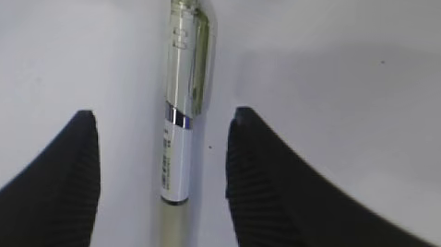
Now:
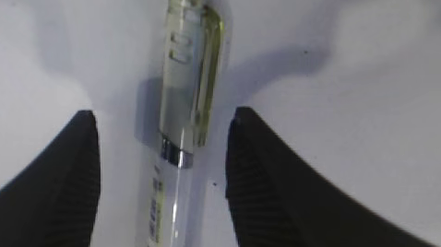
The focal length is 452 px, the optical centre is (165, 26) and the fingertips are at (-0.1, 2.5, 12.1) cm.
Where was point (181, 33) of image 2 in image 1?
[180, 28]
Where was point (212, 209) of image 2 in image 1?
[209, 168]
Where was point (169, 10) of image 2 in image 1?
[171, 13]
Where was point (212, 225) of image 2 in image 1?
[210, 182]
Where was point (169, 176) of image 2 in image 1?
[175, 135]
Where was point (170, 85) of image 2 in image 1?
[173, 66]
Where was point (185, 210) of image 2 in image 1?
[189, 163]
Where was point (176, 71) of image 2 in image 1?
[178, 55]
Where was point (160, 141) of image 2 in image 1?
[168, 109]
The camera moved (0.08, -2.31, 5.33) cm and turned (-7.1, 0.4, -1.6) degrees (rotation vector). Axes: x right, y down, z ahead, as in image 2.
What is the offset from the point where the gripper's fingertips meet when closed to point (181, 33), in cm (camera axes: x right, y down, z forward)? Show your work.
Same point in image 1: (180, 28)
Lens distortion: small
With the camera's turn undone = (180, 28) rotated by (7.1, -0.4, 1.6) degrees = (178, -28)
Shift in y = -28 - 33 = -61 px
Pixels from centre = -28 - 26 = -54 px
Depth = (focal length × move down - pixels from centre × move ahead) / shift = (452 × (-2.31) - (-54) × 5.33) / (-61) = (-1044.12 - (-287.82)) / (-61) = -756.3 / (-61) = 12.4 cm
Right of the camera = (x - centre x) × depth / focal length = (181 - 165) × 12.4 / 452 = 0.4 cm
Down from the camera = (y - centre y) × depth / focal length = (33 - 26) × 12.4 / 452 = 0.2 cm
Offset = (right, down, depth) - fingertips = (0.4, 0.2, 12.4) - (-0.1, 2.5, 12.1) = (0.5, -2.3, 0.3) cm
Would the fingertips close on that exact spot? no
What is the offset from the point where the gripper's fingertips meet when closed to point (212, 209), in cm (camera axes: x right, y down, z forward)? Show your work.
Same point in image 1: (209, 168)
Lens distortion: small
With the camera's turn undone = (209, 168) rotated by (7.1, -0.4, 1.6) degrees = (201, 109)
Shift in y = 109 - 209 = -100 px
Pixels from centre = 109 - 26 = 83 px
Depth = (focal length × move down - pixels from centre × move ahead) / shift = (452 × (-2.31) - 83 × 5.33) / (-100) = (-1044.12 - 442.39) / (-100) = -1486.51 / (-100) = 14.9 cm
Right of the camera = (x - centre x) × depth / focal length = (212 - 165) × 14.9 / 452 = 1.5 cm
Down from the camera = (y - centre y) × depth / focal length = (209 - 26) × 14.9 / 452 = 6.0 cm
Offset = (right, down, depth) - fingertips = (1.5, 6.0, 14.9) - (-0.1, 2.5, 12.1) = (1.6, 3.5, 2.8) cm
Would the fingertips close on that exact spot? no
